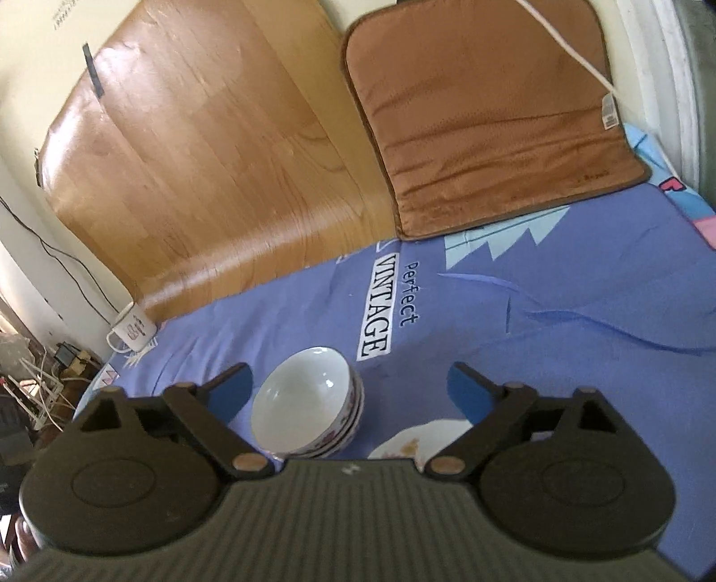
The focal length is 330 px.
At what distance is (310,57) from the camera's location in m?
0.367

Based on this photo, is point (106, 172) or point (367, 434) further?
point (106, 172)

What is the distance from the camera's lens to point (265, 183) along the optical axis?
51.1cm

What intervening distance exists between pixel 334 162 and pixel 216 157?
197 mm

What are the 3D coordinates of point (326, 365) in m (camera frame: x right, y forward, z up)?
(-0.017, 0.248, -0.059)

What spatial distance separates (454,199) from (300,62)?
28.8 cm

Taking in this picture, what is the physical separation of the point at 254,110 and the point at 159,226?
33.2 cm

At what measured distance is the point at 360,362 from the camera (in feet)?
0.988

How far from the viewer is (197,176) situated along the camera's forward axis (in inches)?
20.20

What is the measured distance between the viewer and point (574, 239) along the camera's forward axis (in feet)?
0.894

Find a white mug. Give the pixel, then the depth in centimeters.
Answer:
(132, 331), 61.6 centimeters

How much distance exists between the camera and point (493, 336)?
244 mm

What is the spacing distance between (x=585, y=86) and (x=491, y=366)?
40.9 cm

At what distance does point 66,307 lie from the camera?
0.684 meters

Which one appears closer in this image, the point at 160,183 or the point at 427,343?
the point at 427,343

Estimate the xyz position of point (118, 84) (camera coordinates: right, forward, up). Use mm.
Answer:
(-403, 398, 356)

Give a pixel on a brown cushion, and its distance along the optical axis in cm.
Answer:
[483, 112], 36.8 cm

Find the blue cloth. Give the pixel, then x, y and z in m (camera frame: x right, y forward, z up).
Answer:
[560,358], at (0.149, 0.196, -0.050)

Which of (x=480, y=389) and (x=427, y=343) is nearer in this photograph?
(x=480, y=389)

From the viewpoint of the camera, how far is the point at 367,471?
51 mm
